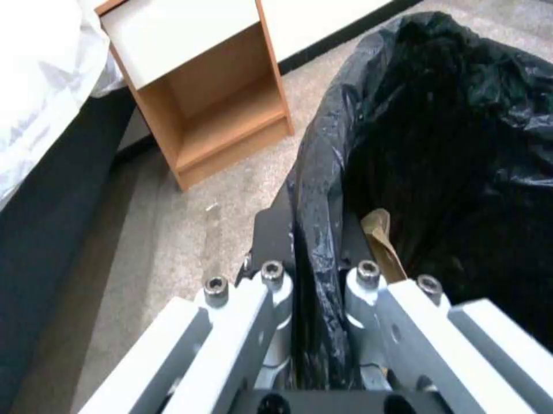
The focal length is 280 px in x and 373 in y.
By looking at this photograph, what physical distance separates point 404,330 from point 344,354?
21 millimetres

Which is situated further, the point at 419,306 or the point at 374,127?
the point at 374,127

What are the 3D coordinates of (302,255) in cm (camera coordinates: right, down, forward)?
(1.0, 1.3, 10.0)

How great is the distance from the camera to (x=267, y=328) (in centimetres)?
8.3

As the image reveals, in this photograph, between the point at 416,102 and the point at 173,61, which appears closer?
the point at 416,102

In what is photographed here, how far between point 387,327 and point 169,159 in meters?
0.890

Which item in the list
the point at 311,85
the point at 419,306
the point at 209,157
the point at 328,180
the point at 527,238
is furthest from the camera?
the point at 311,85

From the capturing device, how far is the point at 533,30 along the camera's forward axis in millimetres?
805

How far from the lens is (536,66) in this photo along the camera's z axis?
0.524ft

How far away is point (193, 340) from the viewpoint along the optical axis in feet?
0.255

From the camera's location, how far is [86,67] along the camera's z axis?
1.989 ft

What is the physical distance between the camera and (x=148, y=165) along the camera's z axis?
3.760 feet

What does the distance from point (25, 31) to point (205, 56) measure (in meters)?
0.643

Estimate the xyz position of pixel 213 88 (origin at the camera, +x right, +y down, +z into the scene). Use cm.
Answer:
(-24.5, -34.7, 111.3)

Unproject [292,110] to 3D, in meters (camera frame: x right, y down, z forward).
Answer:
(0.059, -0.256, 1.005)

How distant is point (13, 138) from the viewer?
42.7 centimetres

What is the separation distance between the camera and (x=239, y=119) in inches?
37.28

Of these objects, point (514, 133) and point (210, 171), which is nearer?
point (514, 133)

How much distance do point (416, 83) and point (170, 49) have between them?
71.8cm

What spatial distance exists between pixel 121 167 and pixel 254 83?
643mm

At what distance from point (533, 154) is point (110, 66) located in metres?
0.872

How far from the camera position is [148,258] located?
0.799 metres

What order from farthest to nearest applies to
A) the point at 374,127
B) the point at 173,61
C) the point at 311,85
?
the point at 311,85 > the point at 173,61 > the point at 374,127
